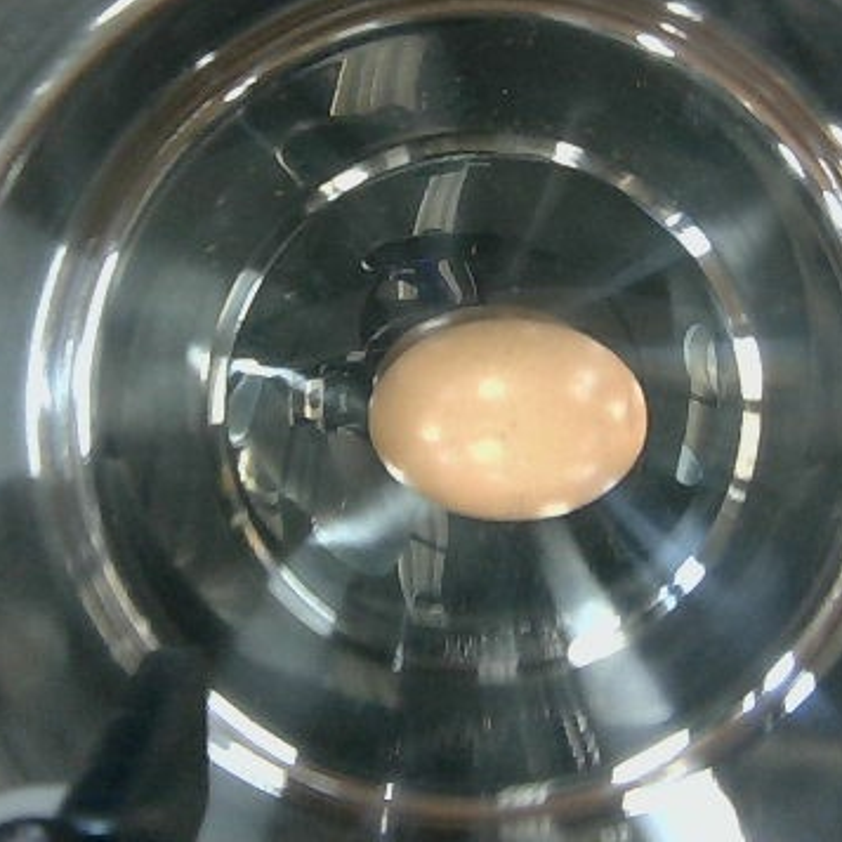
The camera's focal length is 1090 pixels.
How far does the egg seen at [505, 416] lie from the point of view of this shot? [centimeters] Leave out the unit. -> 22.4
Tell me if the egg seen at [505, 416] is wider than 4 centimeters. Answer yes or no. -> yes
